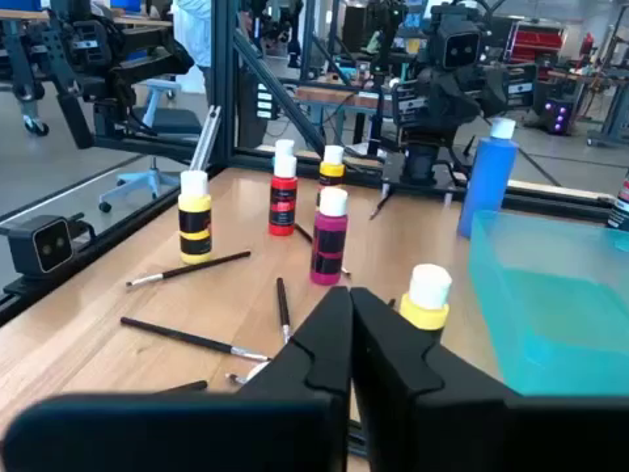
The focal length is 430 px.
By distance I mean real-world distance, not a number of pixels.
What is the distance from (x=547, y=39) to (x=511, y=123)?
4.859 meters

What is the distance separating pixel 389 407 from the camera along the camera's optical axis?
7.1 centimetres

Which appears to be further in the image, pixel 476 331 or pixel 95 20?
pixel 95 20

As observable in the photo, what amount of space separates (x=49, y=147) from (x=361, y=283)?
3830 mm

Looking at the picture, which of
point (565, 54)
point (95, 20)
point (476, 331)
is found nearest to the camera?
point (476, 331)

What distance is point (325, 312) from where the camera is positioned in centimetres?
8.7

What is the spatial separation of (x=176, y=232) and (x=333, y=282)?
21.7 centimetres

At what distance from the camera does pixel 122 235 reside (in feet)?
1.691

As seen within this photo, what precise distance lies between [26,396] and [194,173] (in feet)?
0.784

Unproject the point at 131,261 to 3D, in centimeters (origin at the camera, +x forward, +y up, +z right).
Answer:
(46.4, -2.8, -20.0)

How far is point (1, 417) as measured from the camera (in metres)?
0.274

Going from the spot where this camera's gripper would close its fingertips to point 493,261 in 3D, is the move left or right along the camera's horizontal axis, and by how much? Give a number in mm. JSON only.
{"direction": "right", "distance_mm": 162}

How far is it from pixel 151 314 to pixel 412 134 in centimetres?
51.6

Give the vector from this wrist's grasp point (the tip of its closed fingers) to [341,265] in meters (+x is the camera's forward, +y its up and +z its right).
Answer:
(0.348, -0.014, 0.019)

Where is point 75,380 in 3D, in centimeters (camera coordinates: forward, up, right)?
(30.6, -10.5, -17.3)

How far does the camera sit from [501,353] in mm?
363

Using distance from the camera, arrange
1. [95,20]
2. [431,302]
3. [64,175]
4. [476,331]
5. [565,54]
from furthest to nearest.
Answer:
[565,54] > [64,175] > [95,20] > [476,331] > [431,302]

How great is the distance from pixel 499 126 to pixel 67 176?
3.130 metres

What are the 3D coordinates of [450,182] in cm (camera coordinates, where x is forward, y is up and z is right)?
(74.2, 9.3, 23.6)

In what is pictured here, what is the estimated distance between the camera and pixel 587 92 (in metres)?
4.627

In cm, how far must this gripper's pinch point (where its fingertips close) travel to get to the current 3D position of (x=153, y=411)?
7.9

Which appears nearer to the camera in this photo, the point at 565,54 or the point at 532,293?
the point at 532,293

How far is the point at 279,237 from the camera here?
546 mm

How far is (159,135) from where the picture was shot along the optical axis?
0.875 meters

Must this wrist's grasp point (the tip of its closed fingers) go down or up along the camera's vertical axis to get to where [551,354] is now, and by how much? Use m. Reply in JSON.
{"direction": "down", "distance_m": 0.064}

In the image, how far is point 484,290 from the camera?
43.5 centimetres
